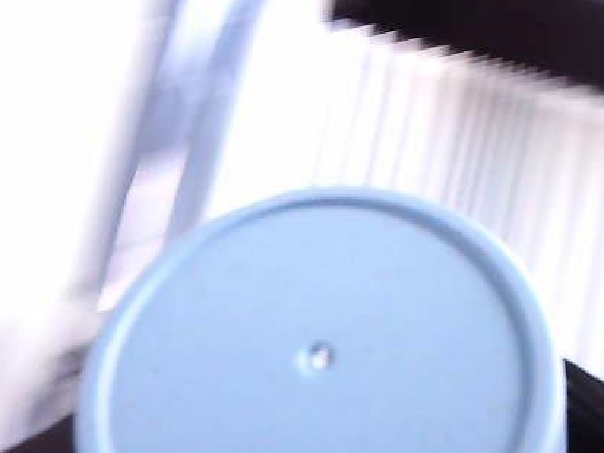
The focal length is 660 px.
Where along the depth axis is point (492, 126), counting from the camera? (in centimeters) 251.9cm
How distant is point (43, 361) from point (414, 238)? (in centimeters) 130.1cm
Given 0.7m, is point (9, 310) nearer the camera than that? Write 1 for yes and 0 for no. 0
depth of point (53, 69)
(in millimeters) 1190mm
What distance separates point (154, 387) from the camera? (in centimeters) 8.8cm
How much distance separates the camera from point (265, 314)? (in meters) 0.092m
